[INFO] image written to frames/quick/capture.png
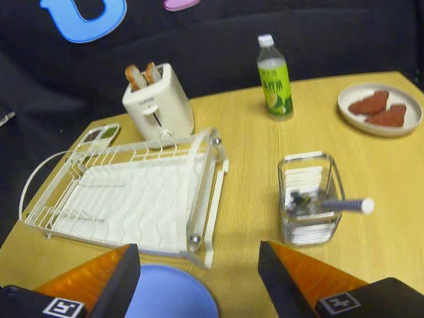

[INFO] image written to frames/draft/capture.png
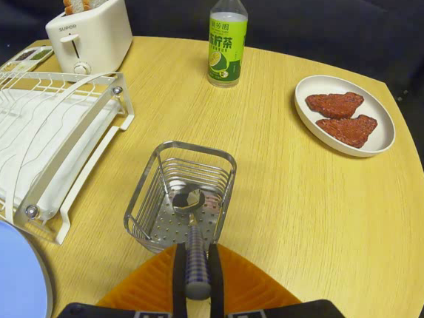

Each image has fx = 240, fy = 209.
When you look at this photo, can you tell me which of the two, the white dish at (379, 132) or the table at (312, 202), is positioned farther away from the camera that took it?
the white dish
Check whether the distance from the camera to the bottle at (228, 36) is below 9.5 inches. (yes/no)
no
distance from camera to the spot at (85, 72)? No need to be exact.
around 15 inches
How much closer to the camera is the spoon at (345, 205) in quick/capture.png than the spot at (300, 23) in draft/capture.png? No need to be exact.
12 inches
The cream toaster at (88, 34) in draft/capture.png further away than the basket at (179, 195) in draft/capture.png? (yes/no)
yes
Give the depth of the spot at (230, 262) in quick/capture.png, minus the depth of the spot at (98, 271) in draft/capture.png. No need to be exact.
3 inches
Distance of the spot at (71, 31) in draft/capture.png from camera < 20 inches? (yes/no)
yes
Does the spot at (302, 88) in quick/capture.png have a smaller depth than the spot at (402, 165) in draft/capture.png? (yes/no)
no
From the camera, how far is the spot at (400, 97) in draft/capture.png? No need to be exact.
around 27 inches
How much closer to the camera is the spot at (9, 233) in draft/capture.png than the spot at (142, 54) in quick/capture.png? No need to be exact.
19 inches
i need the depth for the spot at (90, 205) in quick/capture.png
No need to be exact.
around 19 inches
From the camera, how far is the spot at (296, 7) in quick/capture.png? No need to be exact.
around 22 inches
